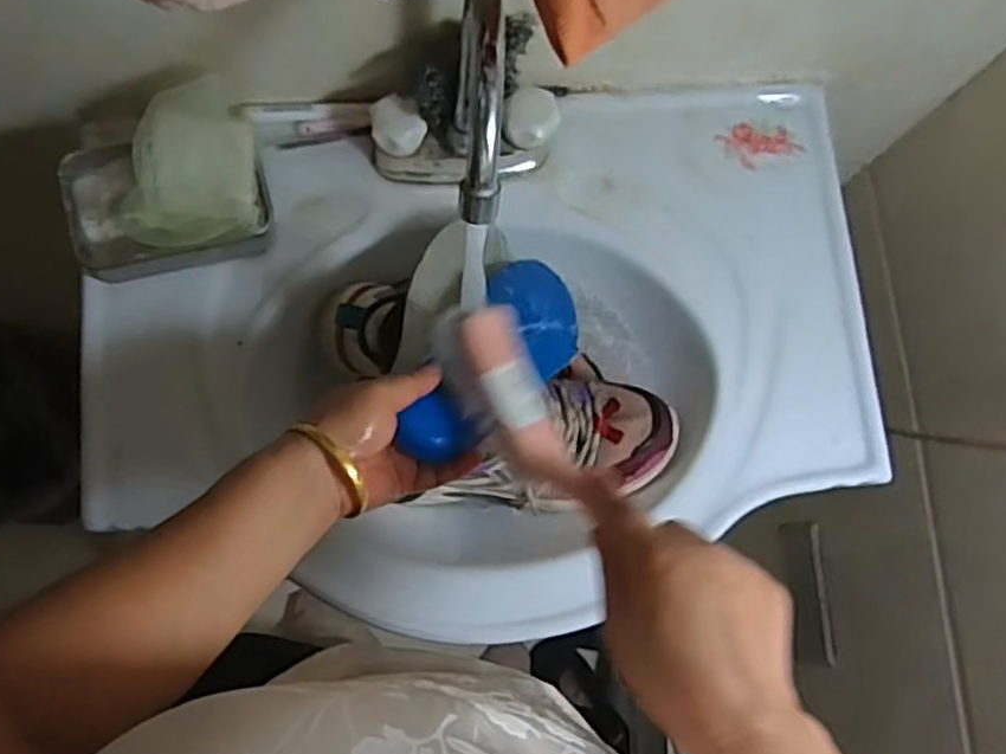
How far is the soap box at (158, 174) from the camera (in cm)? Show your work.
Edges: (64, 207), (259, 158)
Actual size ≈ 14.9 cm
Size in the image = sqrt((259 - 64)^2 + (207 - 158)^2) = 201 px
Focal length ≈ 790 px
Distance = focal length * actual size / size in the image = 790 * 14.9 / 201 = 58.6 cm
